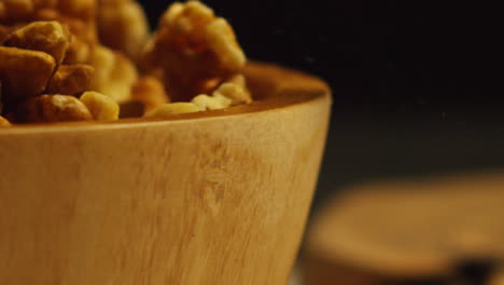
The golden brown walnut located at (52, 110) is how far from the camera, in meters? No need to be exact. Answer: 0.28 meters
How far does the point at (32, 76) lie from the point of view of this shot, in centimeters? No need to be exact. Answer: 29 centimeters
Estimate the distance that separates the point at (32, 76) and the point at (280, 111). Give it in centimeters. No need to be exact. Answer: 6 centimeters
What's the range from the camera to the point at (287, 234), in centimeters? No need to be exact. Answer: 31 centimeters
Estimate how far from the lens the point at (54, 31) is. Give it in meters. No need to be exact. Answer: 0.30 meters
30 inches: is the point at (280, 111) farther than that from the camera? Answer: no
